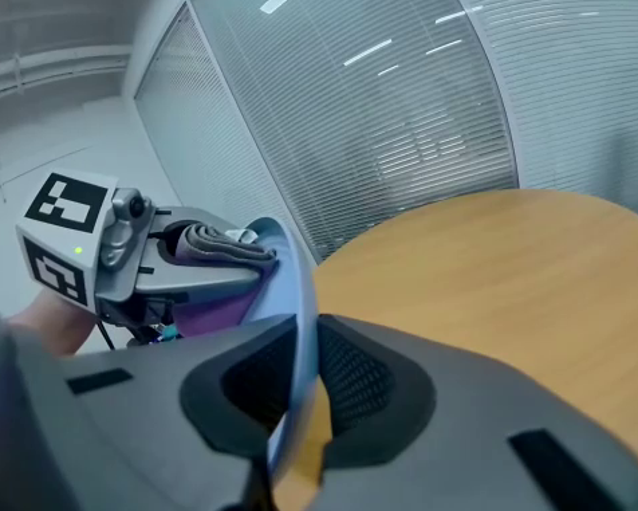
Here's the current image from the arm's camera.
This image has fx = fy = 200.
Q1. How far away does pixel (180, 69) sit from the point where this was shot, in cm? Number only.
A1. 79.5

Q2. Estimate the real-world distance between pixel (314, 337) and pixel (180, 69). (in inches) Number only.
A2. 65.1

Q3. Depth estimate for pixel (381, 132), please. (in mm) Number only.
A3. 692

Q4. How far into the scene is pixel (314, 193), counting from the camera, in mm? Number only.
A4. 998

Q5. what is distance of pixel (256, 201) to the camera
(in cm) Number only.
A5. 118.3

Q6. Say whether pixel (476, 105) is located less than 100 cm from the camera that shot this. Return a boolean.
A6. true

